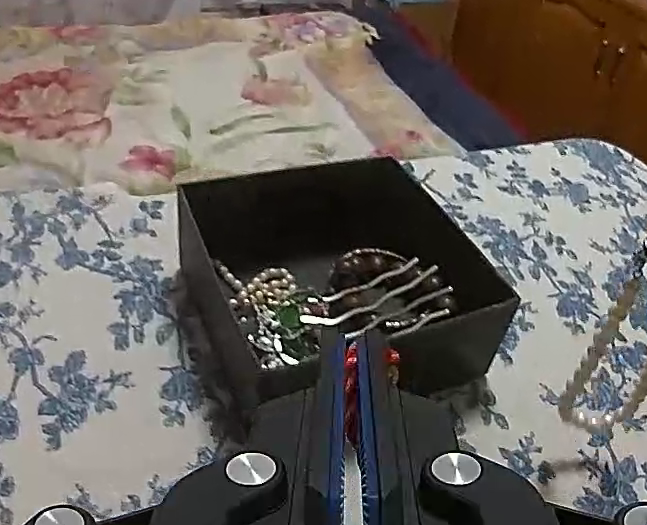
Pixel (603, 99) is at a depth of 149 cm.
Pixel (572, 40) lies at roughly 153 cm from the camera.
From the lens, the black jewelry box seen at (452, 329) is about 26 cm away.
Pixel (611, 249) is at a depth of 41 cm.
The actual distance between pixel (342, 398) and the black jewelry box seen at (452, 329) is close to 17 cm.
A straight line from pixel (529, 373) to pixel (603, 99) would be 143 cm long.
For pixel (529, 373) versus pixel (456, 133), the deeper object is pixel (456, 133).
